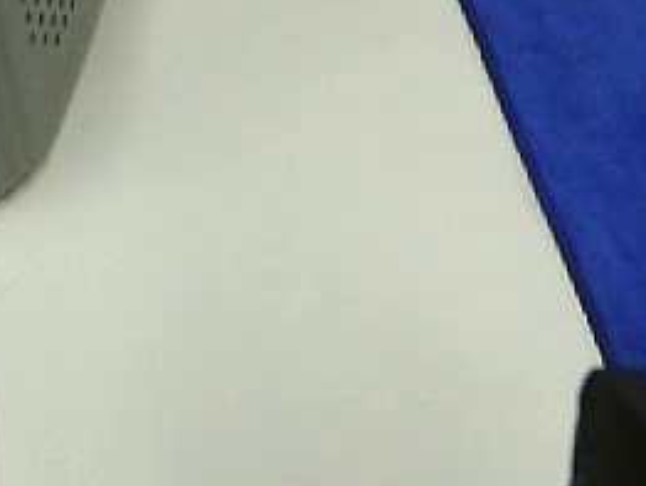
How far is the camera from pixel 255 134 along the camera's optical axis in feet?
1.571

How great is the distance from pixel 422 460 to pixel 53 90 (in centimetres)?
19.8

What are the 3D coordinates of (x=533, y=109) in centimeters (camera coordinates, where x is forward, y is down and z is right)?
(48.6, -5.3, 8.4)

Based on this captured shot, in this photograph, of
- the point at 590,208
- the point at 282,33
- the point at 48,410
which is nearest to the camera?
the point at 48,410

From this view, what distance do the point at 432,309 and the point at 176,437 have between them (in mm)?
99

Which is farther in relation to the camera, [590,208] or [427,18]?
[427,18]

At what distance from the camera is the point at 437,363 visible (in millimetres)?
417

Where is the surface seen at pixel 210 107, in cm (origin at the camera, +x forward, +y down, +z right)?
(48.8, -5.5, -4.5)

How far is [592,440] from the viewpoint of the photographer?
0.116m

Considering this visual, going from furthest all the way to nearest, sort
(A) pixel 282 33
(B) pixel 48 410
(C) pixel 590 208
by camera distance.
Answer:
(A) pixel 282 33 → (C) pixel 590 208 → (B) pixel 48 410

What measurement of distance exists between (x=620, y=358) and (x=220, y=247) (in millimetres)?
144

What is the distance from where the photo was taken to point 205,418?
0.405m

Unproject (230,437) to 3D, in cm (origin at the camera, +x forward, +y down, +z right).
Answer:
(40.0, 6.3, -3.0)

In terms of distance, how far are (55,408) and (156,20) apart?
18.9cm

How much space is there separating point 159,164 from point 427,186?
10.4cm

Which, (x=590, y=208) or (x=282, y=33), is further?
(x=282, y=33)

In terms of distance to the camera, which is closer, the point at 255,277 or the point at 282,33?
the point at 255,277

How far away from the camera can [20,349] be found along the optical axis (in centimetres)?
42.0

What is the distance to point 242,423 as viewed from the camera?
1.323 feet

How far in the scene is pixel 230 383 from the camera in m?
0.412

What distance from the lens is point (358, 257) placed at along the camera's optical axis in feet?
1.454

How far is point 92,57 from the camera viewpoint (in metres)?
0.505
